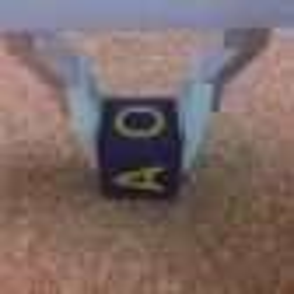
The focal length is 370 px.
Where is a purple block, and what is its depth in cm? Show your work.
Position in the image: (141, 141)
Endpoints: (140, 99), (140, 197)
Size in pixels = 197 − 99 = 98 px
Actual size ≈ 4.5 cm
Distance = focal length × actual size / size in pixels = 370 × 4.5 / 98 = 17.0 cm
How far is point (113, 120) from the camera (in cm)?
16.2
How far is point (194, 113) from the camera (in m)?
0.150
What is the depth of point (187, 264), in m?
0.147
